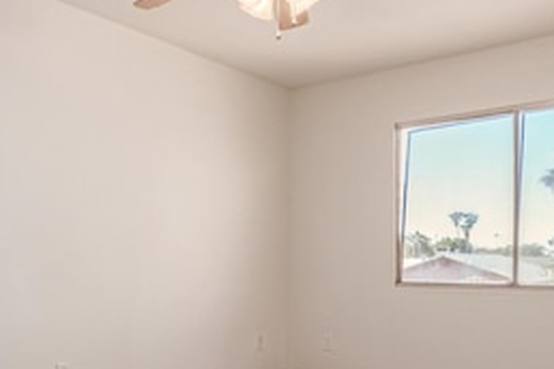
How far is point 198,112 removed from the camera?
16.2 ft

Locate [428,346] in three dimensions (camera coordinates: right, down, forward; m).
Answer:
(1.05, 1.16, 5.01)

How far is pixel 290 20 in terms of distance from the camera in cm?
291

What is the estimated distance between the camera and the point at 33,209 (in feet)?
11.9

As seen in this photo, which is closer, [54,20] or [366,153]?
[54,20]

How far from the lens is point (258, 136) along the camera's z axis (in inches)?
217

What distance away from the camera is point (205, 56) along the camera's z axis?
5.00 meters

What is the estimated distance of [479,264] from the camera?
16.2 ft

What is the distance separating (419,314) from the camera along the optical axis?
16.6 ft

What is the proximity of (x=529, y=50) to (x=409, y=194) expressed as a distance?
4.01ft

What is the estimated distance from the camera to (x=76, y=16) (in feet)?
13.1

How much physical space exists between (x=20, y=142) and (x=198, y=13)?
1.31 m

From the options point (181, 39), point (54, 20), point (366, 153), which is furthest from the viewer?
point (366, 153)

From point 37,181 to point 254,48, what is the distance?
1.85 m

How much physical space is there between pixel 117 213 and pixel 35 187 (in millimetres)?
637

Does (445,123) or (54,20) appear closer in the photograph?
(54,20)

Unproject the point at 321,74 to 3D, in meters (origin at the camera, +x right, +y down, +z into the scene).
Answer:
(0.31, -0.82, 5.48)

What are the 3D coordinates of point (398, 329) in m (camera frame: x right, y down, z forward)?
(0.87, 1.07, 5.16)

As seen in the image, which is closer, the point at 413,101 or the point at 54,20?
the point at 54,20

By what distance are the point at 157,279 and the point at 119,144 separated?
915 mm

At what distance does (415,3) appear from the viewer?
4.10 meters

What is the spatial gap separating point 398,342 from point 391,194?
3.58 feet

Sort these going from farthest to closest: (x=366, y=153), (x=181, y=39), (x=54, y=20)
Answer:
(x=366, y=153), (x=181, y=39), (x=54, y=20)
